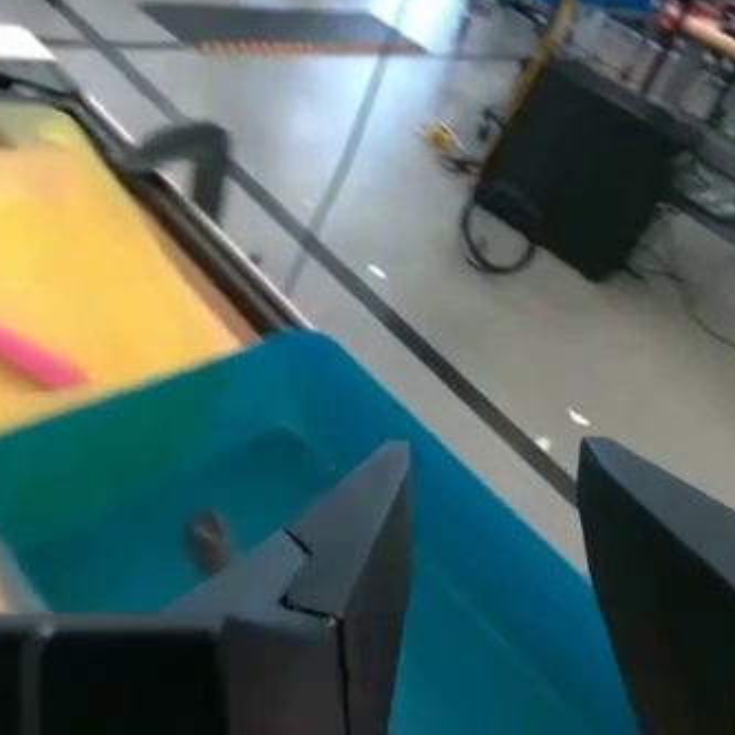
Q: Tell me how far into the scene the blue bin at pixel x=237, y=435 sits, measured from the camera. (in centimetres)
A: about 39.0cm
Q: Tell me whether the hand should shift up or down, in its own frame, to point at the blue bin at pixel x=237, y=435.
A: down
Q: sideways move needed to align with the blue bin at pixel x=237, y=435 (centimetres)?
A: left: 12.0cm
